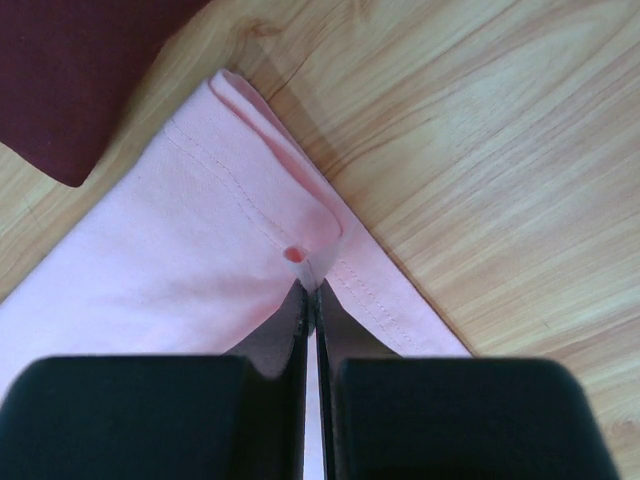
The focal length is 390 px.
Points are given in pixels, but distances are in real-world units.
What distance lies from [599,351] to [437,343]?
0.223 feet

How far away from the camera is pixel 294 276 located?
0.171m

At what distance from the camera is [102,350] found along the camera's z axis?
214mm

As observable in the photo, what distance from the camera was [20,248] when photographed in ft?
0.662

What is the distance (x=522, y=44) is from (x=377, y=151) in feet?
0.192

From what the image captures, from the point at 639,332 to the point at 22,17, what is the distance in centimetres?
26.1

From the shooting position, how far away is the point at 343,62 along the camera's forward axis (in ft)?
0.453

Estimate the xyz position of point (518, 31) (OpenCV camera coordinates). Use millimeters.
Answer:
(66, -67, 125)

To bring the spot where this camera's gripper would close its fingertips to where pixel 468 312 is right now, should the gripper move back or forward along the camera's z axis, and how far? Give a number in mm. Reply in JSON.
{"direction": "forward", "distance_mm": 20}

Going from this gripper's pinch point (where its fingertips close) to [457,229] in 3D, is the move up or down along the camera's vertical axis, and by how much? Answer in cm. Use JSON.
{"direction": "up", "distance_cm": 2.4}

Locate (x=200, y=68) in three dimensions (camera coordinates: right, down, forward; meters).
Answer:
(-0.044, -0.065, 0.148)

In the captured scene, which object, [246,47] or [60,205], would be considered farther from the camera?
[60,205]

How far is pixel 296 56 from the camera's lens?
0.140 metres

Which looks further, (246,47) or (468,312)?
(468,312)

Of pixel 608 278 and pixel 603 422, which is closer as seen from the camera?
pixel 608 278

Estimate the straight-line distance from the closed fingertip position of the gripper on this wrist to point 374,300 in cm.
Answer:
3.8

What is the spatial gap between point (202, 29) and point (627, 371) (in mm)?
225

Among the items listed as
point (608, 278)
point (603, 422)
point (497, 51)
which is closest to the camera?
point (497, 51)

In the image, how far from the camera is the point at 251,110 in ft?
0.478

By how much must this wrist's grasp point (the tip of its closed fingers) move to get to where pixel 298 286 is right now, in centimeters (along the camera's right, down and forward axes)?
(-0.5, -0.3, -1.1)

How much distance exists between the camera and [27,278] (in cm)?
20.3

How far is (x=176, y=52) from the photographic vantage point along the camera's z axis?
0.482 feet

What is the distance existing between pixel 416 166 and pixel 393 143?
0.013 m

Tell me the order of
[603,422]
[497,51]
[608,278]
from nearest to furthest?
1. [497,51]
2. [608,278]
3. [603,422]

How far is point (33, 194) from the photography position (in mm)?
186

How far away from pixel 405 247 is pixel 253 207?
0.066 m

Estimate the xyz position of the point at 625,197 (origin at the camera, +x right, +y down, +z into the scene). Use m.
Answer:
(0.113, -0.015, 0.139)
